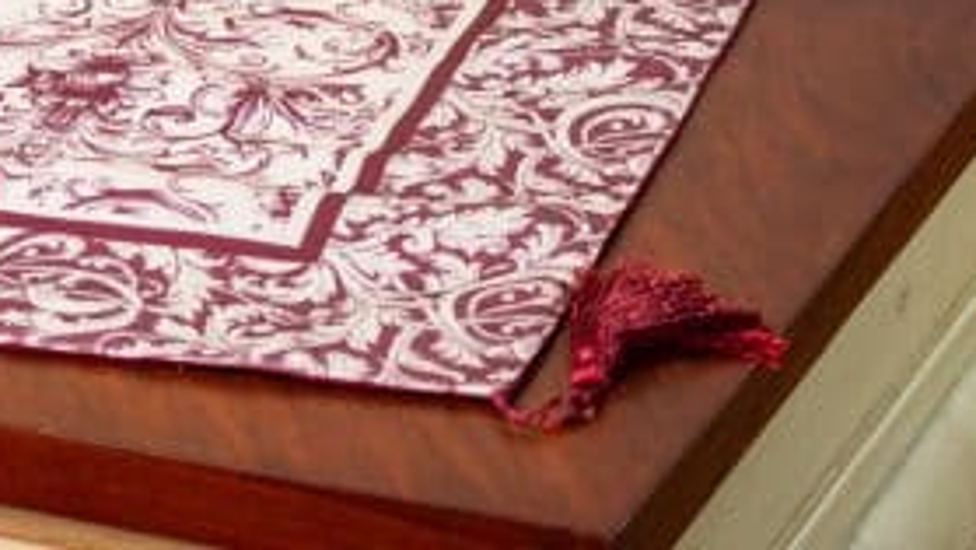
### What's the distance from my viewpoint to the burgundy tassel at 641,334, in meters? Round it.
1.6

